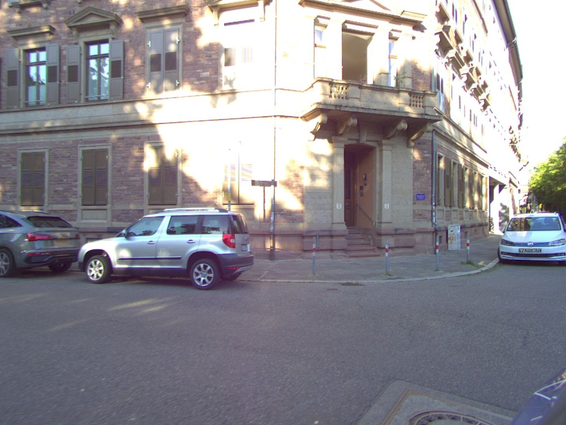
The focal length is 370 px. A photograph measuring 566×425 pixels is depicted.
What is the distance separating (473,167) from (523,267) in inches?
411

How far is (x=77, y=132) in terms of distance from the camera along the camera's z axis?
13.3 m

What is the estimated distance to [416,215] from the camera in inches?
566

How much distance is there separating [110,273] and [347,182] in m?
10.4

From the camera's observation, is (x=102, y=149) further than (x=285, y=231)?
Yes

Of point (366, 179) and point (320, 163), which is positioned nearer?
point (320, 163)

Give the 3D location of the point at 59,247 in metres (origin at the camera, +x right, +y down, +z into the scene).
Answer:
(-5.54, 0.84, 8.76)

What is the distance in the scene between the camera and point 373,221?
14003mm

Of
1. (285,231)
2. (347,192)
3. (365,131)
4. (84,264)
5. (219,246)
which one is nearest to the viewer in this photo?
(219,246)

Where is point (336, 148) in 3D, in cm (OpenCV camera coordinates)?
(177, -210, 1280)

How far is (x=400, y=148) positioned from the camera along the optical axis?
13929 millimetres

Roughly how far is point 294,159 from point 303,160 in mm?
321

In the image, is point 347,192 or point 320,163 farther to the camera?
point 347,192

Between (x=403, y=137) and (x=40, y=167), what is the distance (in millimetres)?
13743

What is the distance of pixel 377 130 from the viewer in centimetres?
1351

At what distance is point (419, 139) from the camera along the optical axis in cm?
1424

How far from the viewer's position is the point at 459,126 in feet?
60.4

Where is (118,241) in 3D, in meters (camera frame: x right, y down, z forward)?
(-3.63, 0.63, 7.90)

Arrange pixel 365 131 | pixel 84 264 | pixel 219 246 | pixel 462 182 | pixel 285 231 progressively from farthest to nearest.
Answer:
pixel 462 182 > pixel 365 131 > pixel 285 231 > pixel 84 264 > pixel 219 246

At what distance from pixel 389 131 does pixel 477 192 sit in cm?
1221

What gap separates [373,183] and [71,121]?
11.5m

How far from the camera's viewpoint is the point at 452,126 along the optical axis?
17258 mm

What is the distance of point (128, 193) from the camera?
13.0 meters
